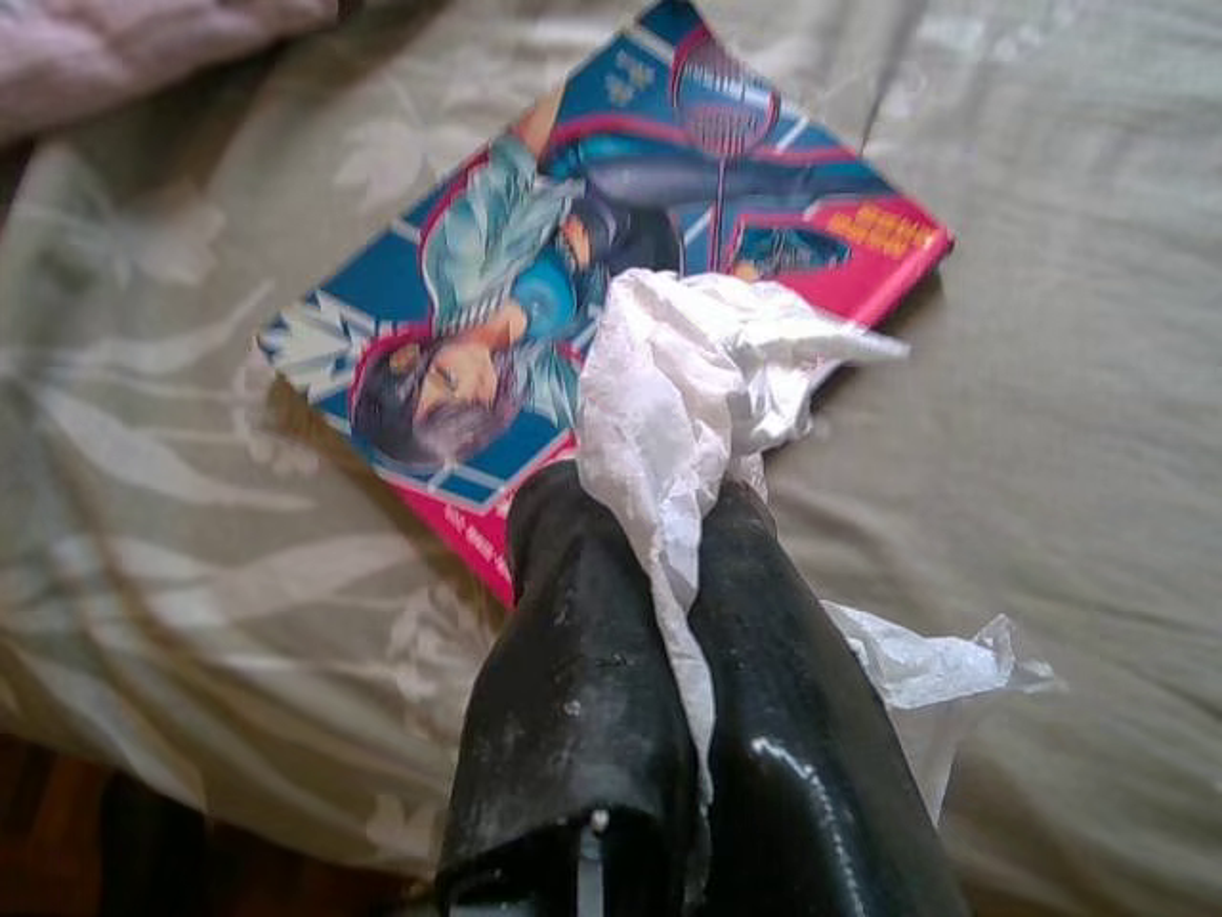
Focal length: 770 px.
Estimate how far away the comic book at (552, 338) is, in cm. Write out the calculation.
True span ≈ 20.8 cm
Edge pixels: (384, 478), (812, 124)
Span in the image = √((812 - 384)² + (478 - 124)²) = 555 px
Distance = focal length × true span / span in the image = 770 × 20.8 / 555 = 28.9 cm
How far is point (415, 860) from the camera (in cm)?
28.3
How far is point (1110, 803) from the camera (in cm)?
26.4
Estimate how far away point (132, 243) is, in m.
0.280
